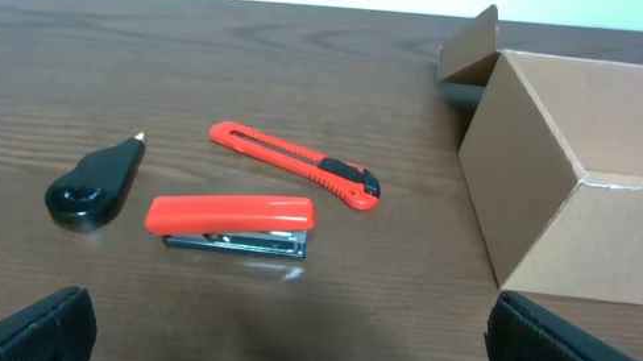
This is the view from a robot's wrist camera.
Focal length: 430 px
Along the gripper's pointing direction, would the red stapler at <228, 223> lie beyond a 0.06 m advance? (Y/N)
Y.
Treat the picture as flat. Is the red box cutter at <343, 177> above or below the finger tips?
Above.
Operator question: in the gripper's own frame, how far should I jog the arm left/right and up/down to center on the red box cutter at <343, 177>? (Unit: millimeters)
right: 40, down: 78
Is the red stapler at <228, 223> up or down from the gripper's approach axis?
down
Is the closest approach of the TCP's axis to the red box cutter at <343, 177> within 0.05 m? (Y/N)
N.
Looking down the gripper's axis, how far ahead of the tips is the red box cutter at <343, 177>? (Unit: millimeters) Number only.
212
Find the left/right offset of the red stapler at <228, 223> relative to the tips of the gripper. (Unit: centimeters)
left: 3.6
